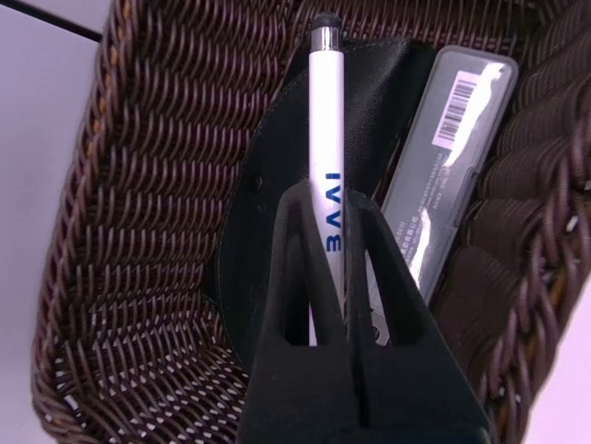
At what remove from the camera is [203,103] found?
0.771 feet

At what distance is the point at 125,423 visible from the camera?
0.216 metres

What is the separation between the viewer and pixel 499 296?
14.7 cm

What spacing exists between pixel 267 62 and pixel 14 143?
134 mm

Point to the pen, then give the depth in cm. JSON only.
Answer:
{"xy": [325, 148], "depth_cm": 11.8}

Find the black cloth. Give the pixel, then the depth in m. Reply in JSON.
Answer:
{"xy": [266, 169], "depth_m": 0.227}

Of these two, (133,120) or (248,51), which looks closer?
(133,120)

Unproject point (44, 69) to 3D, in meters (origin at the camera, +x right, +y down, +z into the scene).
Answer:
(-0.102, -0.062, 0.189)

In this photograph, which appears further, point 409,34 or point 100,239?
point 409,34

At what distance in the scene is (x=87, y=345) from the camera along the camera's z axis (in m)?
0.222

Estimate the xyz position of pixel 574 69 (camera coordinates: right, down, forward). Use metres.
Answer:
(0.089, -0.049, 0.149)

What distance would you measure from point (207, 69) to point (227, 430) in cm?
17.7

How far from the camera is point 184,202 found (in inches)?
9.60

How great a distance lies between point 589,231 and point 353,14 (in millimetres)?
180

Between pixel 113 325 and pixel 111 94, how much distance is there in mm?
111

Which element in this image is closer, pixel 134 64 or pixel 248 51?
pixel 134 64

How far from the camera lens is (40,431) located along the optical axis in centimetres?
24.4

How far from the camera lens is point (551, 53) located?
18.2 centimetres

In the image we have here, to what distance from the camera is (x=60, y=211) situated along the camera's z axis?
0.658 feet
